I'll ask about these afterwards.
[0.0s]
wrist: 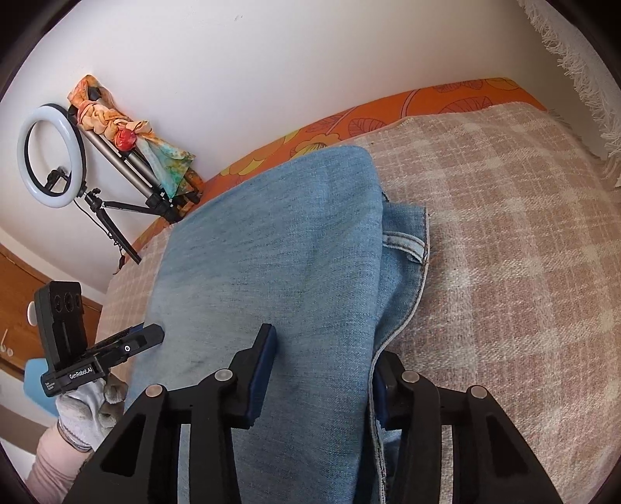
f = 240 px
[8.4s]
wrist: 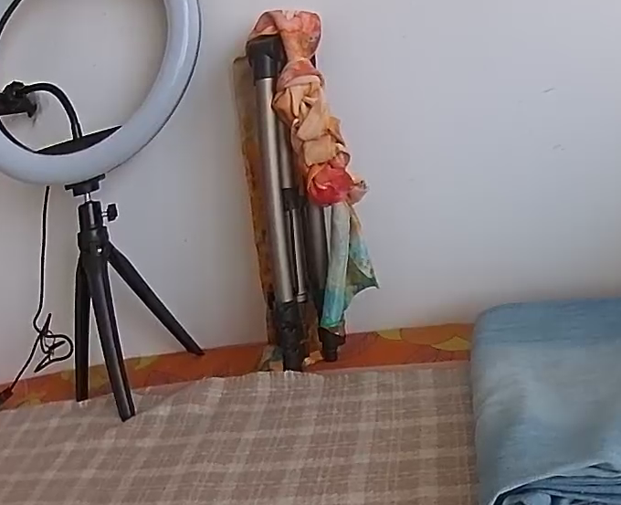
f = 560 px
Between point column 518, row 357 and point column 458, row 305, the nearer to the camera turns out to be point column 518, row 357.
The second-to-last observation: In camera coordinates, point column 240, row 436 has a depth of 9.4 cm.
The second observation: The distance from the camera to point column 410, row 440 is 38.9 cm.
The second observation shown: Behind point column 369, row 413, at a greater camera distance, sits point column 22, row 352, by 23.2 cm.
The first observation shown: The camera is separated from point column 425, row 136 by 16.4 cm.
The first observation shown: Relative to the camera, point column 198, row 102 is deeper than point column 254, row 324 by 11.8 cm.
